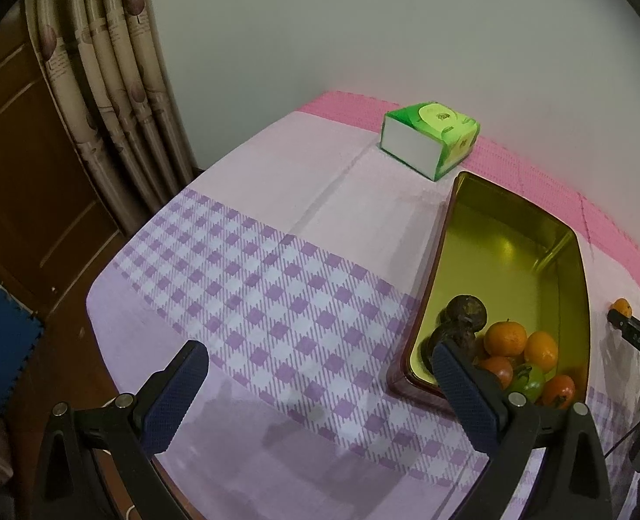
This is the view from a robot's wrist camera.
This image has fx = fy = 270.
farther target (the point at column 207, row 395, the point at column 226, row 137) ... the point at column 226, row 137
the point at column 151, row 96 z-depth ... 69.0 centimetres
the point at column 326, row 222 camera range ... 27.4 centimetres
